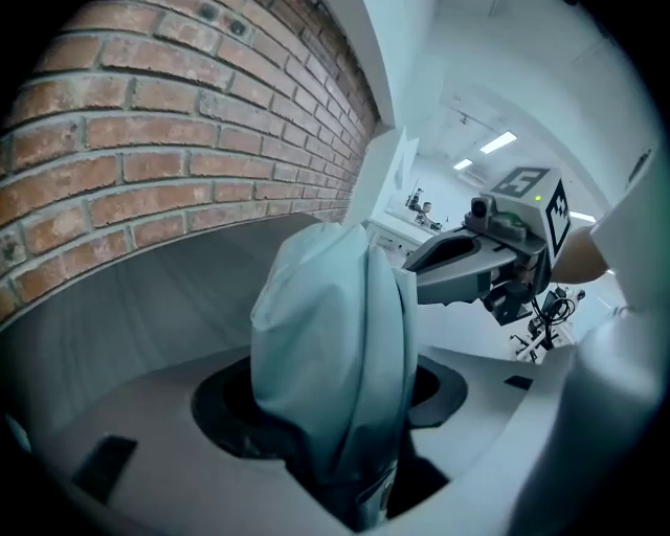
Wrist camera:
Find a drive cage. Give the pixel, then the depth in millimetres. I can't answer that: there isn't a drive cage in the photo.
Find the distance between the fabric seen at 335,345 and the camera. approximately 64 millimetres
